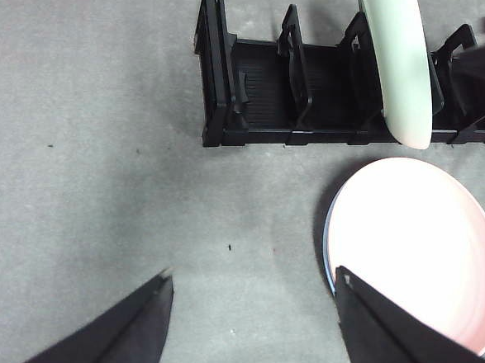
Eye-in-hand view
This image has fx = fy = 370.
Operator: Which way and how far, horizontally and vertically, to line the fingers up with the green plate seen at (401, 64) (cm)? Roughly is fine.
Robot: Right 11 centimeters, up 6 centimeters.
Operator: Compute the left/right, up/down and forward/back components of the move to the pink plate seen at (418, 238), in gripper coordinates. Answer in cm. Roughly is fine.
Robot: Right 17 centimeters, down 12 centimeters, forward 25 centimeters.
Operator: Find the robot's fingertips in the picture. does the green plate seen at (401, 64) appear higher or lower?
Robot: Higher.
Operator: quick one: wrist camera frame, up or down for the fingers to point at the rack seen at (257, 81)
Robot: Up.
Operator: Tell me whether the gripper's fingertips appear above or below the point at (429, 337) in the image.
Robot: Above.
